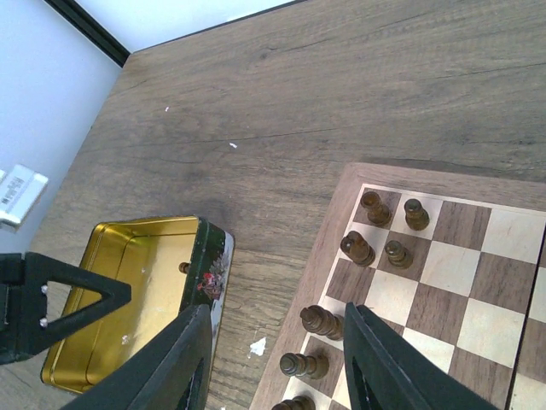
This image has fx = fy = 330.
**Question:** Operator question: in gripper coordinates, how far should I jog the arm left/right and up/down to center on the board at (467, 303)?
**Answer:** Right 11.8 cm; down 7.0 cm

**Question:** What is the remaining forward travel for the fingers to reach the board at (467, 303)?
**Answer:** Approx. 8.9 cm

